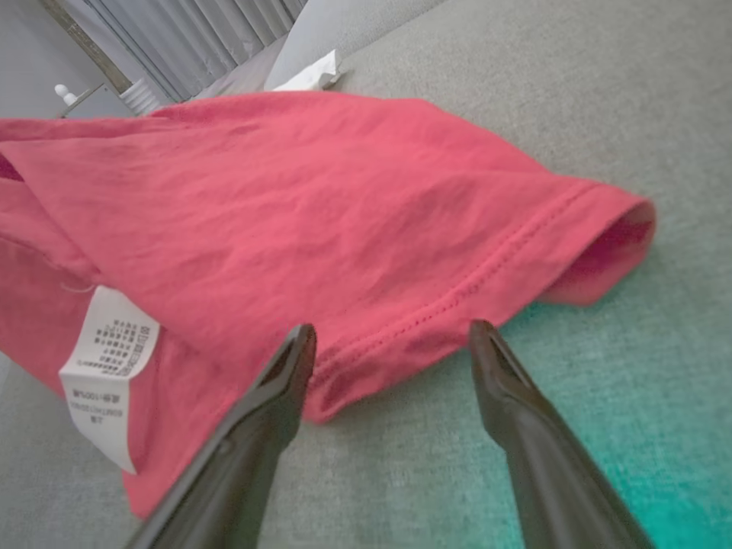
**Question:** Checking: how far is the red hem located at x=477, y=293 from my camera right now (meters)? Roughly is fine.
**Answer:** 0.11 meters

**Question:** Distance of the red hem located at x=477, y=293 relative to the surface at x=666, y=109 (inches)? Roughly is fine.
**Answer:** 4 inches

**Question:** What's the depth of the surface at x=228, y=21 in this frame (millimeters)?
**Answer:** 3206 millimeters

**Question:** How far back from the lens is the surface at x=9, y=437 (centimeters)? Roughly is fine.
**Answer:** 22 centimeters

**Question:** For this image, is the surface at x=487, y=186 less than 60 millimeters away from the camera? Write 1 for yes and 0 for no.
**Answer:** 0

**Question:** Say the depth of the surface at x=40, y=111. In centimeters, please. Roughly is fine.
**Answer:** 246 centimeters

